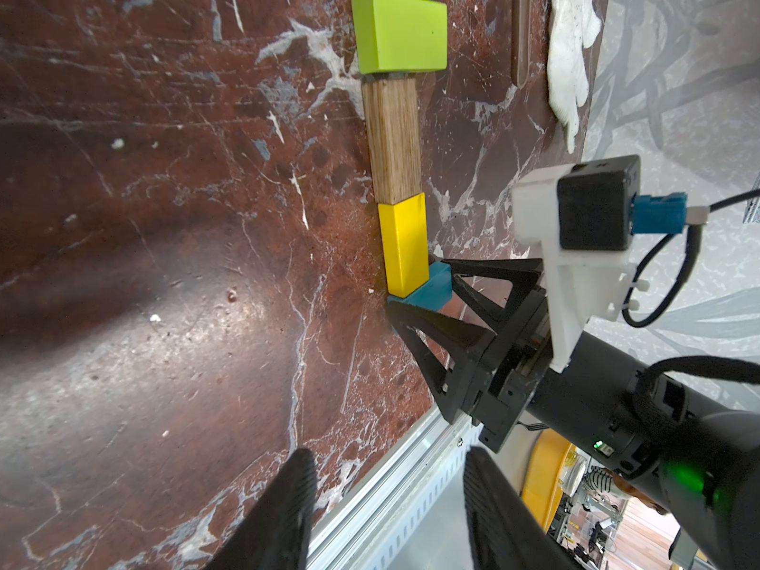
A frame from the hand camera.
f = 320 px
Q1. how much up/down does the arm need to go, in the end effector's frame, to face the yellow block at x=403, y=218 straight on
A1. 3.3cm up

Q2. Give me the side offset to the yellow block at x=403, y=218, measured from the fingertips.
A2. 0.8cm to the right

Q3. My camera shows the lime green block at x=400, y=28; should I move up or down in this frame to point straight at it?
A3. up

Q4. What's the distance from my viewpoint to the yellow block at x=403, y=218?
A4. ~19.7cm

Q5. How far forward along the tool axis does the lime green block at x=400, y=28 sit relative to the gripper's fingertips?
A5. ~13.6cm

